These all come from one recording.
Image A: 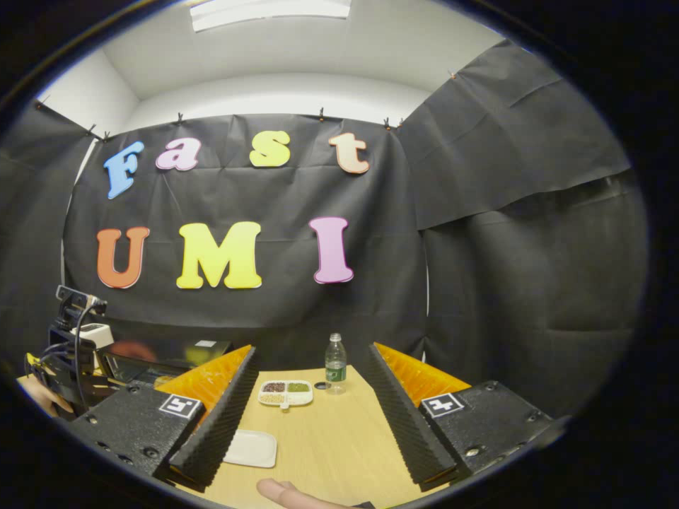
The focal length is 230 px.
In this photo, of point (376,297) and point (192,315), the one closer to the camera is point (192,315).
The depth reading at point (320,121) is 107.7 cm.
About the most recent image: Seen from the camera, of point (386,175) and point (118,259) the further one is point (386,175).
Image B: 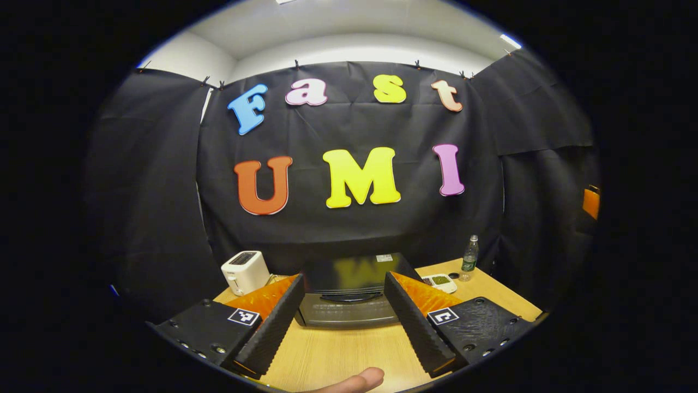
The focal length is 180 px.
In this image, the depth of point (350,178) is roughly 75.5 cm.
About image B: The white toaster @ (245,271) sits 47.1 cm from the camera.
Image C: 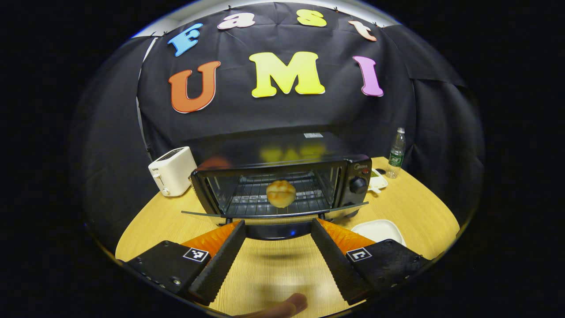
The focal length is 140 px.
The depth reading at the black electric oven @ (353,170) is 21.2 cm.
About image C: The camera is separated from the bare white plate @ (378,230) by 23.4 cm.
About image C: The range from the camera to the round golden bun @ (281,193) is 29.1 cm.
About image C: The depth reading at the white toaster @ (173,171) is 38.3 cm.
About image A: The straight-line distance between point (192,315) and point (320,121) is 127.4 cm.
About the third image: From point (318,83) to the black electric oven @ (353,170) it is 53.2 cm.
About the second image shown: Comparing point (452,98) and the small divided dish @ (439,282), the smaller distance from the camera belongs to the small divided dish @ (439,282).
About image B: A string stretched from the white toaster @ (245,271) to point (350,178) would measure 59.5 cm.
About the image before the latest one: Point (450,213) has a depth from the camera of 73.7 cm.
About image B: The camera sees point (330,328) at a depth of 35.6 cm.
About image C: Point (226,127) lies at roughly 57.4 cm from the camera.
